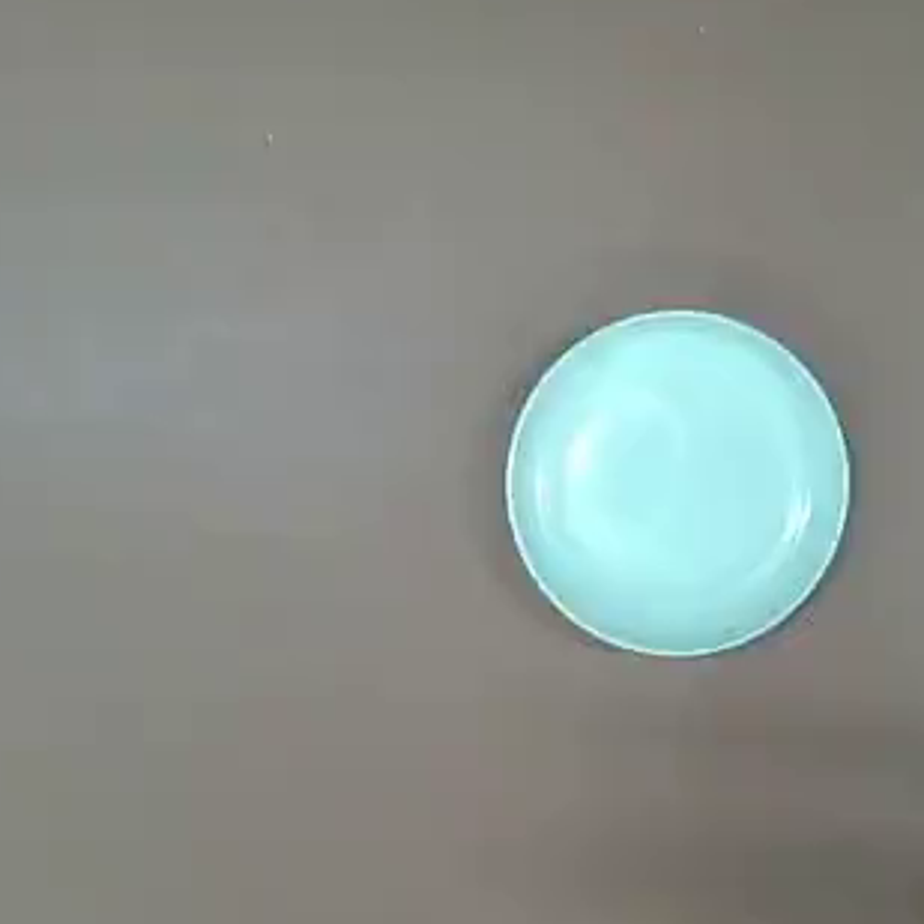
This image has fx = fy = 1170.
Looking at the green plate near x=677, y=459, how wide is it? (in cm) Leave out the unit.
19.9
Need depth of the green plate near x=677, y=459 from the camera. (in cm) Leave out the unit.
68.4
